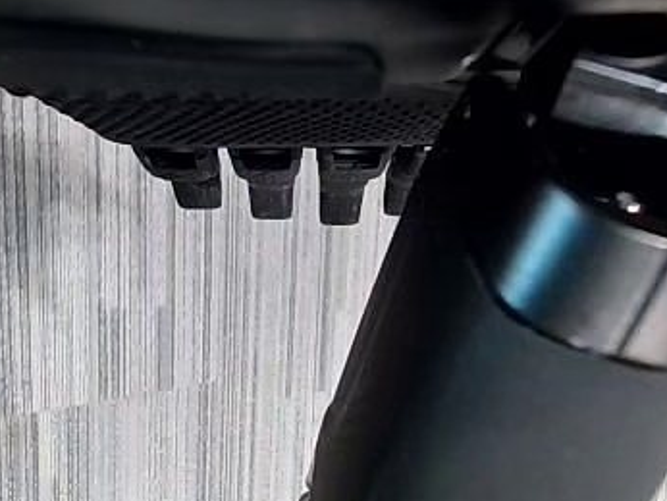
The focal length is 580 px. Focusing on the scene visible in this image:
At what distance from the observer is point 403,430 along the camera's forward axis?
66mm

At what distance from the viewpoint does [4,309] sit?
0.607m

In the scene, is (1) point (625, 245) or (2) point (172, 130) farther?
(2) point (172, 130)

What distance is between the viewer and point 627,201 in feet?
0.181

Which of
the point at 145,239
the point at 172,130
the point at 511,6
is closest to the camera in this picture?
the point at 511,6

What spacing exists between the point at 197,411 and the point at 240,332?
0.393 ft

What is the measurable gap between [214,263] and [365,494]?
0.718 meters

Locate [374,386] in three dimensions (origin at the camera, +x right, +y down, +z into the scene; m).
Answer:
(0.005, 0.016, 0.069)

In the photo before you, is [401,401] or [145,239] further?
[145,239]

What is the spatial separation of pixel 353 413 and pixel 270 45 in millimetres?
44

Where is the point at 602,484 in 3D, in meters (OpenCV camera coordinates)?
(0.029, 0.025, 0.064)

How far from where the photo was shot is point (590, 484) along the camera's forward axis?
64 millimetres

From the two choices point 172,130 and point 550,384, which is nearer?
point 550,384

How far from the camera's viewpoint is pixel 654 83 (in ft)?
0.193

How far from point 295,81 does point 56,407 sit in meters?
0.695

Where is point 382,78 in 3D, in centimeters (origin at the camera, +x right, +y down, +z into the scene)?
(0.5, -1.8, 6.2)

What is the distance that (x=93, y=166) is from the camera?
0.649 meters

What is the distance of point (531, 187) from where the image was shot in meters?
0.056

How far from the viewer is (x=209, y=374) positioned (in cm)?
78.9

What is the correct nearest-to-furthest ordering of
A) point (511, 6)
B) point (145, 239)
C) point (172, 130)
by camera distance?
point (511, 6) < point (172, 130) < point (145, 239)

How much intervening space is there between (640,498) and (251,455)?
0.856 m

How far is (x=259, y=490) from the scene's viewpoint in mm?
880

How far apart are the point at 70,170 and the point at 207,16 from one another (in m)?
0.645
